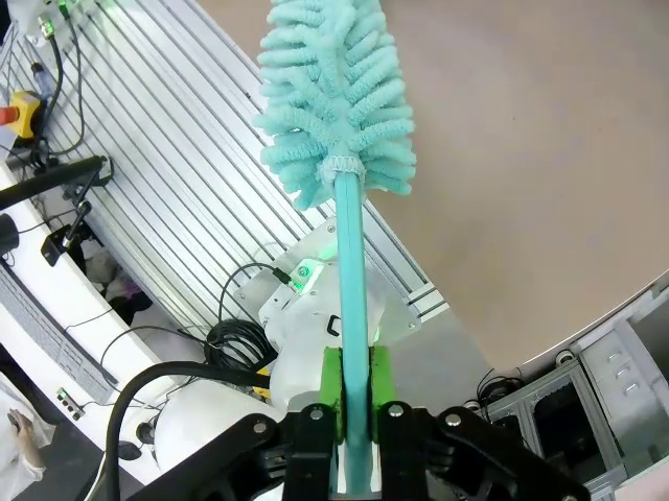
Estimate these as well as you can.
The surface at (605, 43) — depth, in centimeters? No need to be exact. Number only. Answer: 26
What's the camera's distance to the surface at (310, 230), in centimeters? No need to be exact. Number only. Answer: 59
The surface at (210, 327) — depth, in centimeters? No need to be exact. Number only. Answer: 74
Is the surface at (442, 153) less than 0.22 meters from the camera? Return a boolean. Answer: false
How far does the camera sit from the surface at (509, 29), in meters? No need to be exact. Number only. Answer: 0.29
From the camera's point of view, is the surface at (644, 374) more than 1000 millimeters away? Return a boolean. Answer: true
